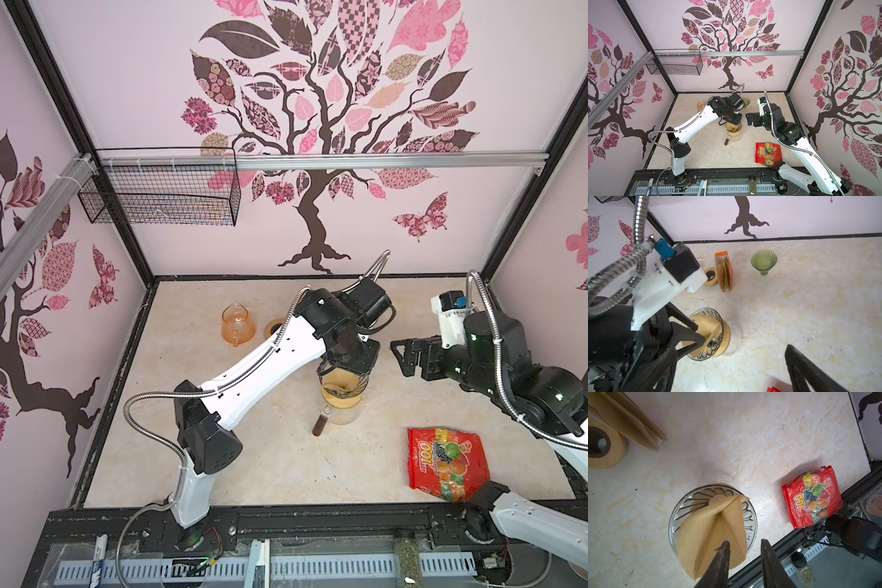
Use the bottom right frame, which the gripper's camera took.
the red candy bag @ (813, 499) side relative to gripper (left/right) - right
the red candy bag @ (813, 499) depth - 326 millimetres
